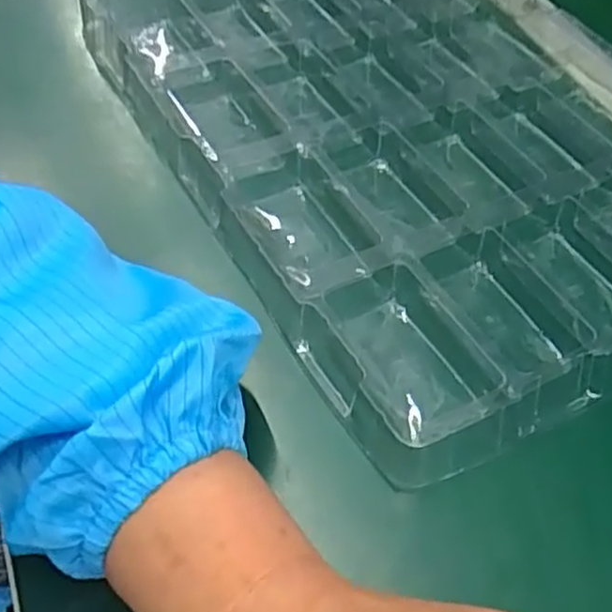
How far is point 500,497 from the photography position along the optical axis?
0.293 metres

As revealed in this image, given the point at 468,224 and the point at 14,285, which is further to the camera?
the point at 468,224

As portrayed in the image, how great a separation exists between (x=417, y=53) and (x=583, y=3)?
290mm

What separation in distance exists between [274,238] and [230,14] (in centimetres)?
24.2

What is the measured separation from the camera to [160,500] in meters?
0.222

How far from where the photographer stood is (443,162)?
0.447 m

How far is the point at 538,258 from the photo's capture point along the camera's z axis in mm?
378

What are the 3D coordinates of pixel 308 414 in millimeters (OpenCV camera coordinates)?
(1, 50, 330)

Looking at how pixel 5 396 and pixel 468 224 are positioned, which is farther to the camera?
pixel 468 224

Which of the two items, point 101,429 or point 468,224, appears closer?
point 101,429

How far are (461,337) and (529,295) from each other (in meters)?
0.049

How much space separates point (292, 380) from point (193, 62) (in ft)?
0.776

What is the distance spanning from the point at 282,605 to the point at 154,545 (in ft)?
0.141

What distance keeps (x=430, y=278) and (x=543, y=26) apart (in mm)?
300

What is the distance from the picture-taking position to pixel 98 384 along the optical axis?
0.777 feet

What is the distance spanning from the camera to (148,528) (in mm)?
218

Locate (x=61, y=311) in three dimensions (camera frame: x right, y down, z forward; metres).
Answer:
(-0.082, 0.002, 0.254)

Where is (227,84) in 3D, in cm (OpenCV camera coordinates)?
(-4.9, -14.2, 48.7)

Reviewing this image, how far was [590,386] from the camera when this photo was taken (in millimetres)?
319

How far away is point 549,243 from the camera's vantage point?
386mm

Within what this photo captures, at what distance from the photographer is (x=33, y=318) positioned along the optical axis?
9.78 inches

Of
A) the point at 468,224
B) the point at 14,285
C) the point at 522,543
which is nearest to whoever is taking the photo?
the point at 14,285

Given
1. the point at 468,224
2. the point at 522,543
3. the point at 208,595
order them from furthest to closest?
the point at 468,224 > the point at 522,543 > the point at 208,595
